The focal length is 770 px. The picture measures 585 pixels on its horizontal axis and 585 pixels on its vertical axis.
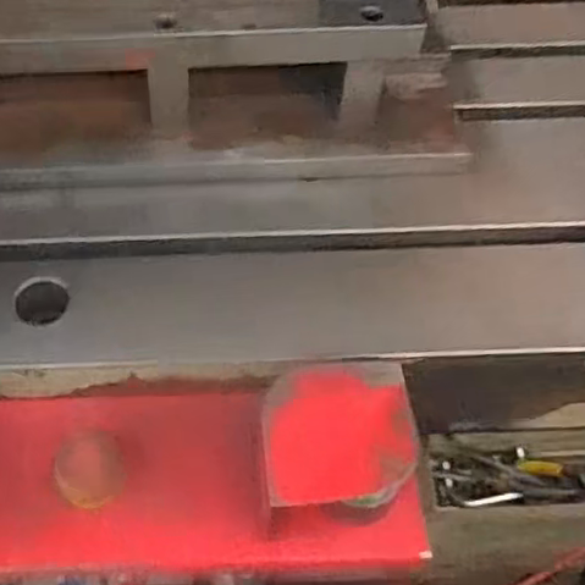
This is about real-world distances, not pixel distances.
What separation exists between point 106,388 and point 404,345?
0.890 ft

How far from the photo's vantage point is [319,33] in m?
0.747

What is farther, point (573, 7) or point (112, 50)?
point (573, 7)

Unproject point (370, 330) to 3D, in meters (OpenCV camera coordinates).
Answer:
(0.069, 0.034, 0.728)

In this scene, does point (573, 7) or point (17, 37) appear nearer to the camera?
point (17, 37)

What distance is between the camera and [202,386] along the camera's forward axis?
2.275 feet

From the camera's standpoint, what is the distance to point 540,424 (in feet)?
2.823

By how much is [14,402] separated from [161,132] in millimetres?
312

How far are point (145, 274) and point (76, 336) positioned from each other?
0.088 m

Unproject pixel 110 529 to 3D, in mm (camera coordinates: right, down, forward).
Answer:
(-162, 209, 678)

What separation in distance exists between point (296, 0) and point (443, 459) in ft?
1.806

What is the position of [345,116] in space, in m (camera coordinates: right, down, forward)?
(0.052, -0.182, 0.802)

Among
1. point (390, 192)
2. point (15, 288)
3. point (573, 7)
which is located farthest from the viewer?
point (573, 7)

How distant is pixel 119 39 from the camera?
28.40 inches

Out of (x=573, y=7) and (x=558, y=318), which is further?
(x=573, y=7)

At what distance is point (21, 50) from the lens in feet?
2.386

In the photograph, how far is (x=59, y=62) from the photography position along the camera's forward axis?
29.15 inches

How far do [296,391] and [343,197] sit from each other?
223 mm

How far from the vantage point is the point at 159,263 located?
0.721 metres

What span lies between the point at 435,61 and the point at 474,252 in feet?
0.916

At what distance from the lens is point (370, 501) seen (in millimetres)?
598

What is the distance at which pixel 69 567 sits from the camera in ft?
2.196

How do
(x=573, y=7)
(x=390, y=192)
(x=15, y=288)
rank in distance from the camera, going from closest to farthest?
(x=15, y=288) < (x=390, y=192) < (x=573, y=7)
